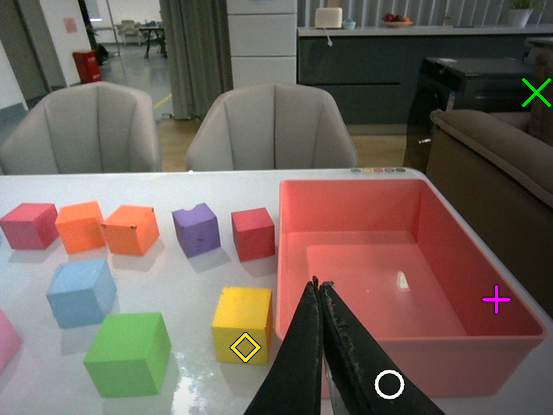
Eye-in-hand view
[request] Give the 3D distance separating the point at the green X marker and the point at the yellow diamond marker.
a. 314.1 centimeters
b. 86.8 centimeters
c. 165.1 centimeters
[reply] c. 165.1 centimeters
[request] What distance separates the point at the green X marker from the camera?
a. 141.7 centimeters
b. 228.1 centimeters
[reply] a. 141.7 centimeters
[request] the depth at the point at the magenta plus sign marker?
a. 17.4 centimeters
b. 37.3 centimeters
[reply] b. 37.3 centimeters
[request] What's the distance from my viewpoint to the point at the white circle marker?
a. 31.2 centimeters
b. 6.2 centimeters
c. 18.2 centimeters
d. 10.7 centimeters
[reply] b. 6.2 centimeters
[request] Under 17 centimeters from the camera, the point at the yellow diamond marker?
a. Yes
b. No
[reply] b. No
